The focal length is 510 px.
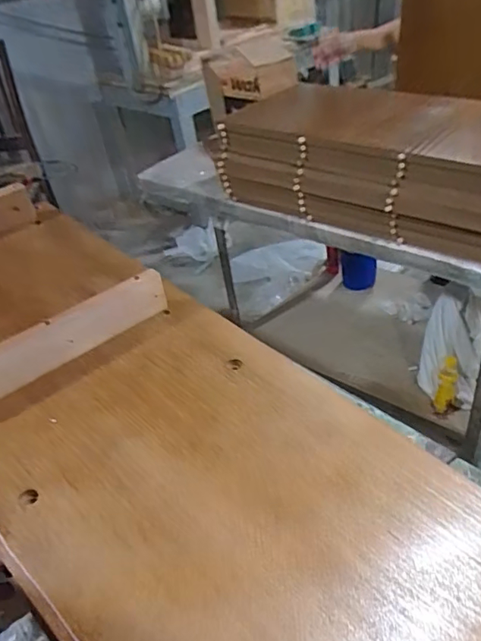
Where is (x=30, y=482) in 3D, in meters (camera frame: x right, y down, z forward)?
(-0.225, 0.181, 0.543)

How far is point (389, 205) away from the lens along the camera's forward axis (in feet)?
4.143

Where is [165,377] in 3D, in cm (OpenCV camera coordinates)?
(-9.1, 8.3, 65.8)

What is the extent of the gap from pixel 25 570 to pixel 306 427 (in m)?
0.325

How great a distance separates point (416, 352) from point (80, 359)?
1.424 m

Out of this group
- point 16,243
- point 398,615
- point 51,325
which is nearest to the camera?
point 398,615

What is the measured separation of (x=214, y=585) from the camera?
0.425 m

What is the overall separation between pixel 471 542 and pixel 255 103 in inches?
57.97

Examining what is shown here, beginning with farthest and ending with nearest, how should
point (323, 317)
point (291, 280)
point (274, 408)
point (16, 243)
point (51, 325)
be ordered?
point (291, 280), point (323, 317), point (16, 243), point (51, 325), point (274, 408)

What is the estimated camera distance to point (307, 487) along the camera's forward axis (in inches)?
20.09

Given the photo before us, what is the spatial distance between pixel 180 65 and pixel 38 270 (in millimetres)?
1858

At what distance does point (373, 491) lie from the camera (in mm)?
495

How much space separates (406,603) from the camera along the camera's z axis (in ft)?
1.295

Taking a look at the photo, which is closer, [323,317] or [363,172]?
[363,172]

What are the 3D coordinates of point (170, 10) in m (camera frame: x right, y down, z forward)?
(-0.264, -1.188, 2.601)

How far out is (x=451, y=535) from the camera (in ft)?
1.465

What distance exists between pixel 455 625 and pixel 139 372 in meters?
0.465

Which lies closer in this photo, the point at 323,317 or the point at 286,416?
the point at 286,416

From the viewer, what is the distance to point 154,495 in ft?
1.676

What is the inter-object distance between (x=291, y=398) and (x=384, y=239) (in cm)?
79.6

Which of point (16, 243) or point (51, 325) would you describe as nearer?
point (51, 325)

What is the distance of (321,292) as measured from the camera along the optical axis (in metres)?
2.207

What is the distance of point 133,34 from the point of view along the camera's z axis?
2.547 m
